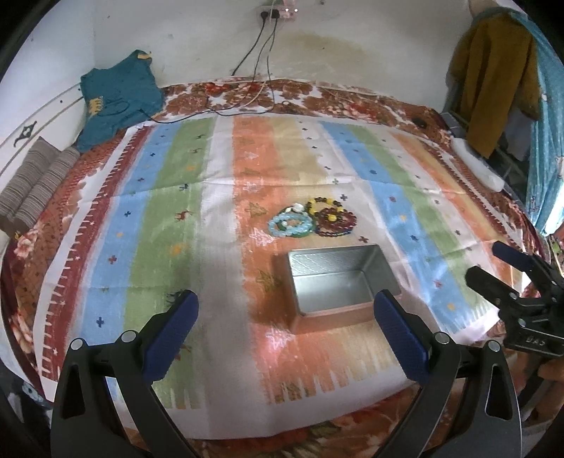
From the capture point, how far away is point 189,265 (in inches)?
12.03

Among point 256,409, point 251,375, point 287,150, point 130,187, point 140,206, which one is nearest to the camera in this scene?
point 256,409

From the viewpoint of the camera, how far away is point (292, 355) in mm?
241

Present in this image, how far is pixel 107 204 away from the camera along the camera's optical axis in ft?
1.186

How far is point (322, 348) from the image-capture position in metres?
0.251

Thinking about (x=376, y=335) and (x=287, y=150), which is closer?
(x=376, y=335)

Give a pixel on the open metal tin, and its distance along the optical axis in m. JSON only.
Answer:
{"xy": [338, 278], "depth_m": 0.328}

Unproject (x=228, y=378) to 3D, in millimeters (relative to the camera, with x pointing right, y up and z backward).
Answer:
(-67, -173, -208)

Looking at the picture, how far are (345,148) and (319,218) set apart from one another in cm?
33.4

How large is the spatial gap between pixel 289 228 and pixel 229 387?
271 mm

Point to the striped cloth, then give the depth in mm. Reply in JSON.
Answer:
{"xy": [169, 197], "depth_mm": 393}

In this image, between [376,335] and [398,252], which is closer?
[376,335]

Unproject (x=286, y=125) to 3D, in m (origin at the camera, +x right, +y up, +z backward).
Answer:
(0.003, 0.357, -0.665)

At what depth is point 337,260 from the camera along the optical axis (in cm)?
30.9

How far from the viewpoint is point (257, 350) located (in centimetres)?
23.8

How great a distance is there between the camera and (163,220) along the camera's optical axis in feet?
1.166

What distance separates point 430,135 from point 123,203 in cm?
133.2

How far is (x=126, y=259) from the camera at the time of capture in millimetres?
290

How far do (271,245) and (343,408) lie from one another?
0.270 meters
